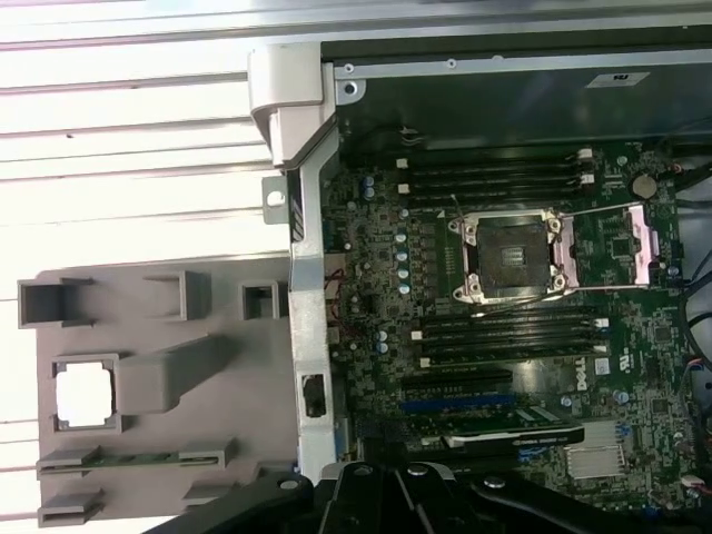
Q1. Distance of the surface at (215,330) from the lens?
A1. About 36.6 cm

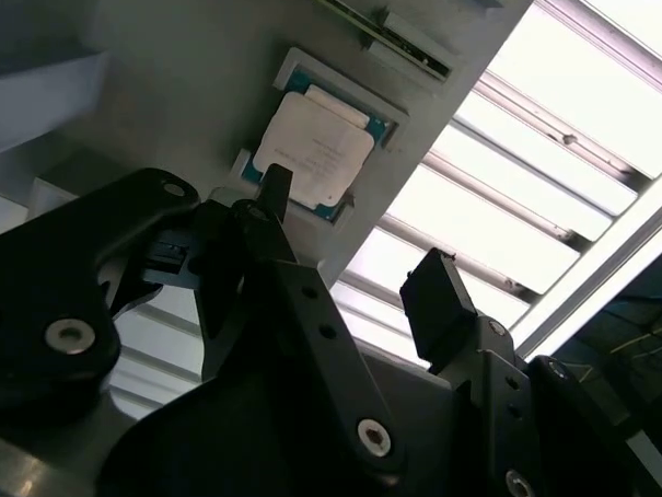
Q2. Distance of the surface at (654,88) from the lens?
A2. About 19.3 cm

